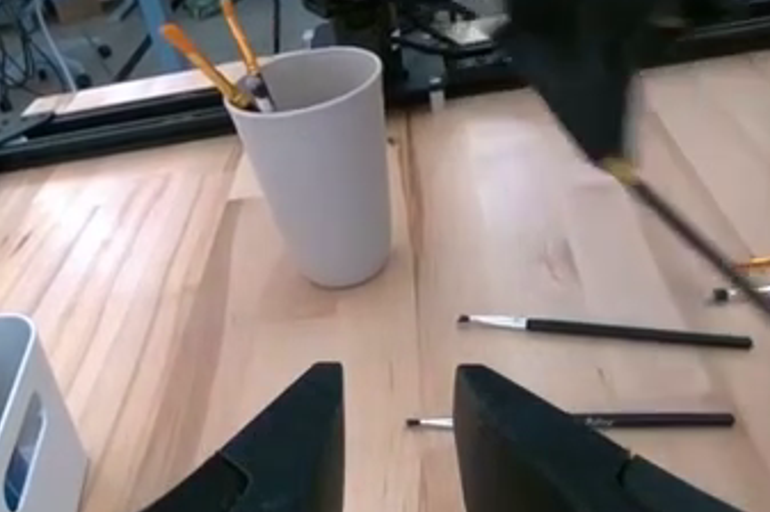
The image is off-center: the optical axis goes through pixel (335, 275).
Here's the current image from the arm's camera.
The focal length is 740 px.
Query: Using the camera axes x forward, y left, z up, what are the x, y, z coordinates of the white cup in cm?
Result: (36.4, 0.9, 6.4)
